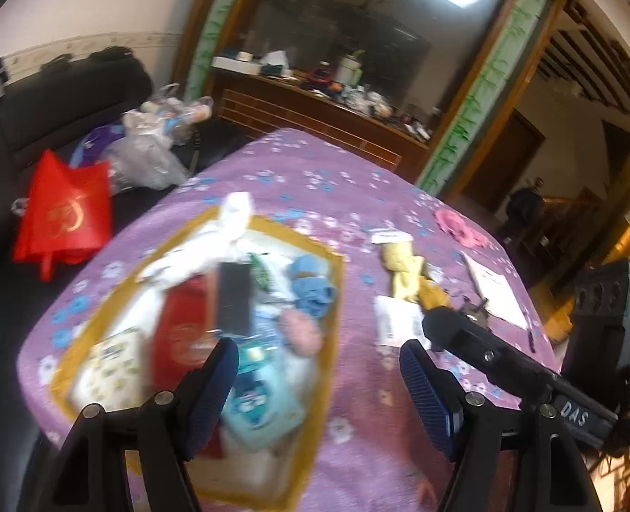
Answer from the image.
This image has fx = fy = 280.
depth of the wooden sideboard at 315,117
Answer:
122.7 centimeters
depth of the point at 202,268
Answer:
24.9 centimeters
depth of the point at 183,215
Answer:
33.3 centimeters
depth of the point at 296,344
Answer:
23.3 centimeters
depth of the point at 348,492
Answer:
16.4 centimeters
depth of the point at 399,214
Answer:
62.8 centimeters
